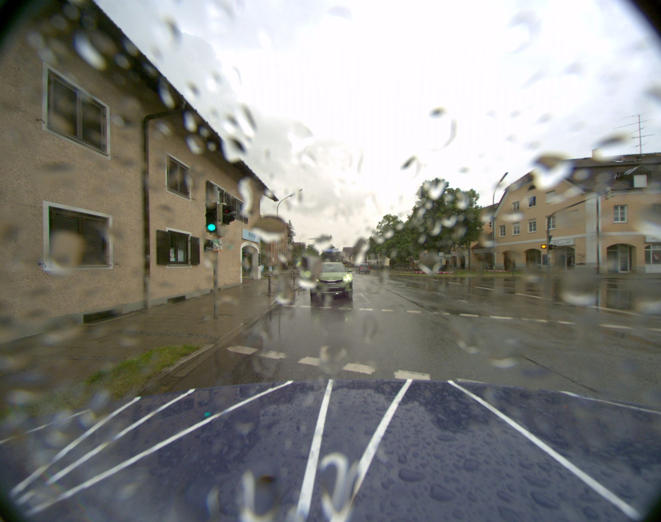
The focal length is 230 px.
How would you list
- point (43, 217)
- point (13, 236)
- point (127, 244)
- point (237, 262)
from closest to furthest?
point (13, 236) < point (43, 217) < point (127, 244) < point (237, 262)

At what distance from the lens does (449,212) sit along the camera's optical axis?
31644mm

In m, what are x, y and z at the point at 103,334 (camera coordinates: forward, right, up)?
(5.21, -5.13, -1.59)

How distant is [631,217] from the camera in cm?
2181

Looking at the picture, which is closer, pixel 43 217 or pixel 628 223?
pixel 43 217

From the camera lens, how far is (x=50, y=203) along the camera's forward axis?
4856 mm

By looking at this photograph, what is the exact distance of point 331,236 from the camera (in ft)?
141

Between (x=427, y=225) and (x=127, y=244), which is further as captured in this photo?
(x=427, y=225)

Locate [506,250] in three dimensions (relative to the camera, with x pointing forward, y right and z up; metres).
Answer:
(32.66, 24.52, 1.81)

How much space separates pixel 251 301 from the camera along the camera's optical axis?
30.7ft

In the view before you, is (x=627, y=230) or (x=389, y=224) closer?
(x=627, y=230)

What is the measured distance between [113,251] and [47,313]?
1925 mm

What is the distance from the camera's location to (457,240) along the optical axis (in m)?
30.2

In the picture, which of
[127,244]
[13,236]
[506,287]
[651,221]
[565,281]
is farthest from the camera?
[506,287]

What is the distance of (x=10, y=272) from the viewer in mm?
4279

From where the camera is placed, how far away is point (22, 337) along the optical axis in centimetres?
441

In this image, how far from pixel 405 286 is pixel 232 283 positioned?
1061 centimetres

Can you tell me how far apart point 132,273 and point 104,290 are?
89 cm

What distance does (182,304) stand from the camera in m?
8.67

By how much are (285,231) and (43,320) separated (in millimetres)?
63137

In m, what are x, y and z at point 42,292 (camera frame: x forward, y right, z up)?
(4.73, -5.88, -0.59)

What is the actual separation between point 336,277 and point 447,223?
3004 cm

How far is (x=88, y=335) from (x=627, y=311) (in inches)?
1491
